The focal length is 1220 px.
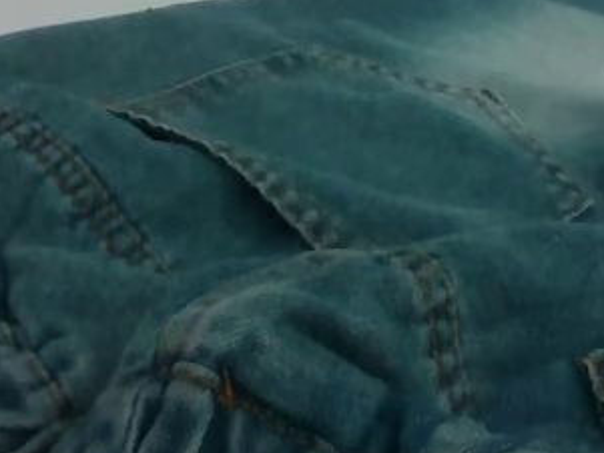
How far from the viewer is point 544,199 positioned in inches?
15.00

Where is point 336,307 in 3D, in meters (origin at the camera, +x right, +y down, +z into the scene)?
(0.008, 0.018, 0.276)

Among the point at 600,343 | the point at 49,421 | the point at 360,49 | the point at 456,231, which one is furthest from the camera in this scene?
the point at 360,49

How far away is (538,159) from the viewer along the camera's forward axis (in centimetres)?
40.0

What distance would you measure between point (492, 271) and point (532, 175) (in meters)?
0.094

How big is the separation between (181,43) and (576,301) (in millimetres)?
173

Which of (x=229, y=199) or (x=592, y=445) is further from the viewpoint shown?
(x=229, y=199)

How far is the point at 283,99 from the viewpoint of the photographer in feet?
1.307

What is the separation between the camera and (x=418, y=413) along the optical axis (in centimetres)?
25.9

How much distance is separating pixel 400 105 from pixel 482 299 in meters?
0.124

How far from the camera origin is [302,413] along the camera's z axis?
0.248 metres

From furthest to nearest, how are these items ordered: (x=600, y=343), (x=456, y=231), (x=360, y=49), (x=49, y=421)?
1. (x=360, y=49)
2. (x=456, y=231)
3. (x=600, y=343)
4. (x=49, y=421)

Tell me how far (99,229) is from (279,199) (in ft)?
0.174

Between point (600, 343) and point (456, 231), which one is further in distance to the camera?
point (456, 231)

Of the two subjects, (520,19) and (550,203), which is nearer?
(550,203)

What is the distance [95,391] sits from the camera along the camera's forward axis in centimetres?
26.9

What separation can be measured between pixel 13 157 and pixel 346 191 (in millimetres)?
95

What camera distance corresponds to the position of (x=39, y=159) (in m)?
0.321

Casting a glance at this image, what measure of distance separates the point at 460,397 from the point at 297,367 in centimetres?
4.6

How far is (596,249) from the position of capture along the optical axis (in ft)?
1.065

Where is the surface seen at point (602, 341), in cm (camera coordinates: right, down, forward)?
(7.4, 2.8, 30.7)

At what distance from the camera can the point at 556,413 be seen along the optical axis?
293 millimetres

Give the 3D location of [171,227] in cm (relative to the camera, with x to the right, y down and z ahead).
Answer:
(-3.4, 0.0, 32.0)
